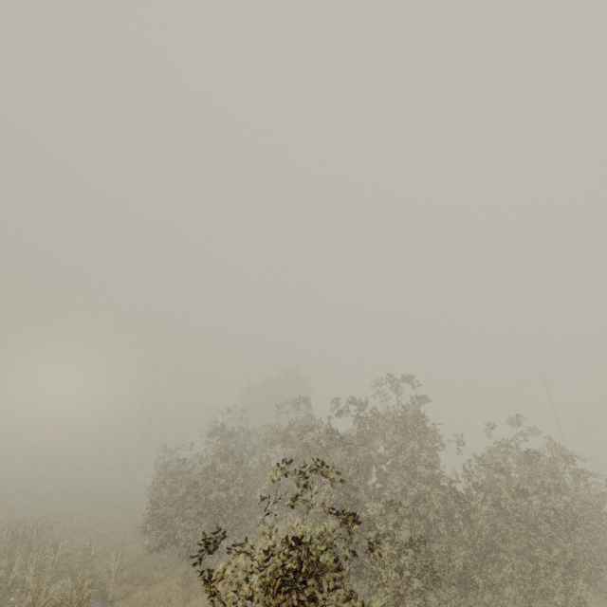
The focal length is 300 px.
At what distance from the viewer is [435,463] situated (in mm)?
12609

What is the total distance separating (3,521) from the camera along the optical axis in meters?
18.0

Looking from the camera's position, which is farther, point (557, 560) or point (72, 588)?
point (72, 588)

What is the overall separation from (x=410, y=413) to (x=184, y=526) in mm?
10981

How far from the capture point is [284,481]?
48.4 ft

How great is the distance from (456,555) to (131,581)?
1170 centimetres

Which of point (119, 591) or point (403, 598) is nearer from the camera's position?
point (403, 598)

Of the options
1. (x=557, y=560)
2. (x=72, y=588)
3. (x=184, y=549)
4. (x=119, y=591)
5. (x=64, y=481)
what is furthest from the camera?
(x=64, y=481)

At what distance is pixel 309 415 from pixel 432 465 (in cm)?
729

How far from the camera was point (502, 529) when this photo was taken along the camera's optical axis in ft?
32.4

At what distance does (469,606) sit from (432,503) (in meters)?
2.50

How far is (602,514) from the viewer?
1108 centimetres

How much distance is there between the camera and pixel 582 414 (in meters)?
31.8

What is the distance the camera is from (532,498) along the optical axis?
29.5ft

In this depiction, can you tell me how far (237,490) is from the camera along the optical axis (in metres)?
14.1

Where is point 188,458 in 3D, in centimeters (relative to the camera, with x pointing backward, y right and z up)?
(-2162, -821, -1105)

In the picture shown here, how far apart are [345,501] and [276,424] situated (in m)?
5.65

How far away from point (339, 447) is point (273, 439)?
5177 mm

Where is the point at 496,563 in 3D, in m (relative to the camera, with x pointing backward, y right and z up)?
(-8.80, 5.60, -7.55)

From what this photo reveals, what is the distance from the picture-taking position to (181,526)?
1319cm

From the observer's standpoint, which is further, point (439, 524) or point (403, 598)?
point (439, 524)

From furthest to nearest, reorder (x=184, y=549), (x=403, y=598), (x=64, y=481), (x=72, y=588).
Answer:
(x=64, y=481) → (x=184, y=549) → (x=72, y=588) → (x=403, y=598)
